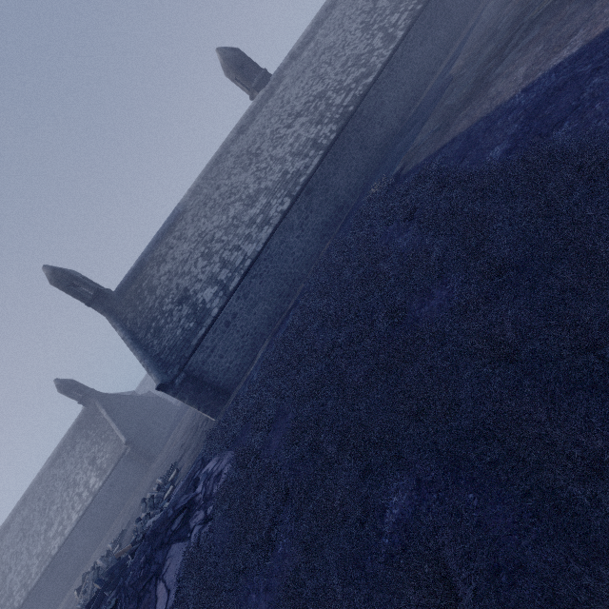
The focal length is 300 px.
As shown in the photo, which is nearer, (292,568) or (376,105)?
(292,568)

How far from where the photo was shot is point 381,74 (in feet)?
57.8

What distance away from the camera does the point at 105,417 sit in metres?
31.7

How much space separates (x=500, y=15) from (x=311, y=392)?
1731 cm

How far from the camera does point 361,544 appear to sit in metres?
3.40

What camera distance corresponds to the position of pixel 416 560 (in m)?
2.45

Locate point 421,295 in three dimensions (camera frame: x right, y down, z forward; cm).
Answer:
(211, -16, 552)

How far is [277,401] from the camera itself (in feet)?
27.0

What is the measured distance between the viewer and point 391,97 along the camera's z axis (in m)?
17.8

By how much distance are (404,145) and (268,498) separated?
595 inches

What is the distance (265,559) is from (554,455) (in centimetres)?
459

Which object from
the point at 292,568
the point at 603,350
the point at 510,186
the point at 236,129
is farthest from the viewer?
the point at 236,129

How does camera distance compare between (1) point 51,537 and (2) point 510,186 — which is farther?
(1) point 51,537

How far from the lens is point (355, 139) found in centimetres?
1728

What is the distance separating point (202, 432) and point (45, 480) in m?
29.2

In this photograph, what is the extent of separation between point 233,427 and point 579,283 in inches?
380

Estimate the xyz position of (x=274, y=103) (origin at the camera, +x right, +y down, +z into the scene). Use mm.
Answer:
(-2087, -14014, 21203)

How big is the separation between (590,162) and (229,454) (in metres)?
10.8

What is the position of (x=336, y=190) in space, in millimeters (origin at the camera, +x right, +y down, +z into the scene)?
(1785, -6366, 17047)

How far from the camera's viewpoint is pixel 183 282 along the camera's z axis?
57.2 ft

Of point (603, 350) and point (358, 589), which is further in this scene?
point (358, 589)

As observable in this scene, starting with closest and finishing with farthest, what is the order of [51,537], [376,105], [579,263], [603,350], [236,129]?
[603,350]
[579,263]
[376,105]
[236,129]
[51,537]

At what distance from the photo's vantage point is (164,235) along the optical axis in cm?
2030
